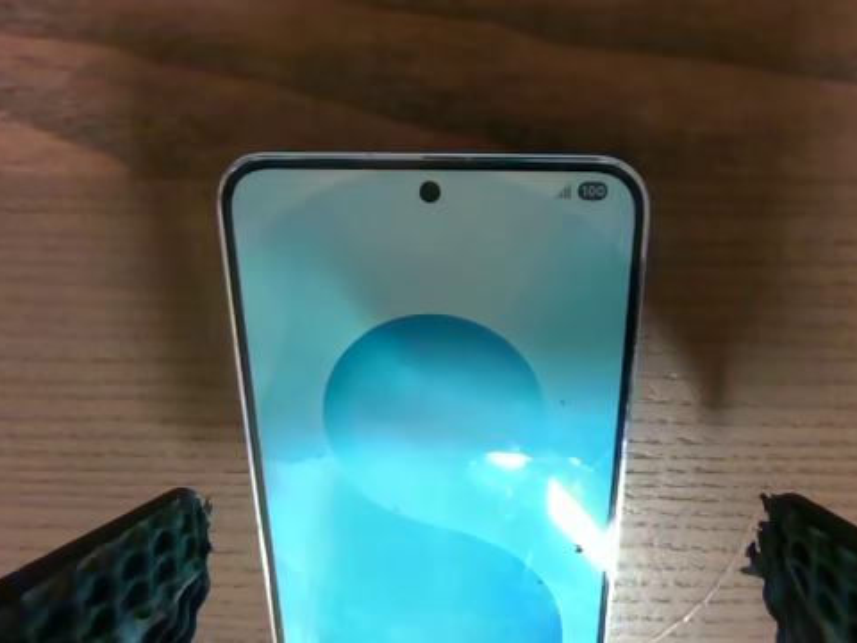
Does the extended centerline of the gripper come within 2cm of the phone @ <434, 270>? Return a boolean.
False
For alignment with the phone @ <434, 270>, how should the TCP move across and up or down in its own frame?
0.7cm to the left; 3.7cm up
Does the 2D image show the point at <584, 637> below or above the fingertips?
Below
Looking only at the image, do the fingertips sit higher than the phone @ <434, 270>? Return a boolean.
False
